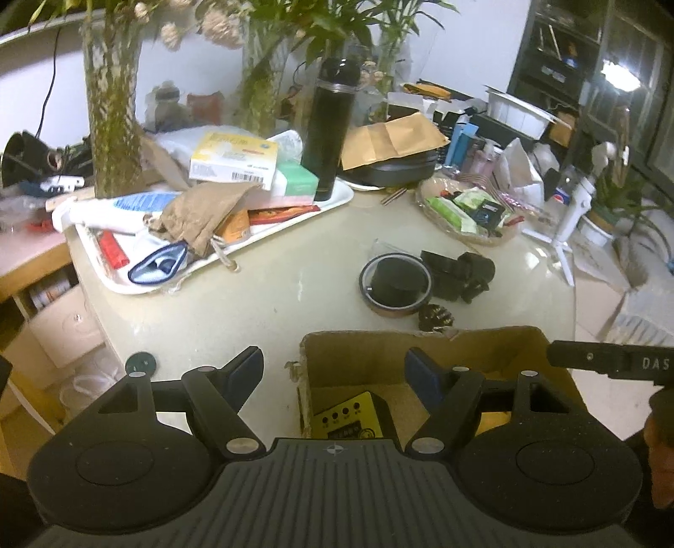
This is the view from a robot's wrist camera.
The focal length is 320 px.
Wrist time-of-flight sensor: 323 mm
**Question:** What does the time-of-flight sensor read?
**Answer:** 323 mm

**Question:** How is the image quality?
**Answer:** The image is somewhat soft and grainy, with a bright glare from the lamp at the upper right.

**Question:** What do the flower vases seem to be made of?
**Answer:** Clear glass

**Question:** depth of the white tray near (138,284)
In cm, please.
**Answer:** 26.5 cm

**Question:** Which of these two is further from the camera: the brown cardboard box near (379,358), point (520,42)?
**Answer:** point (520,42)

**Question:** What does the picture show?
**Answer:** A black gripper is held over a cluttered table with an open box, a loaded white tray, vases of flowers and various small items.

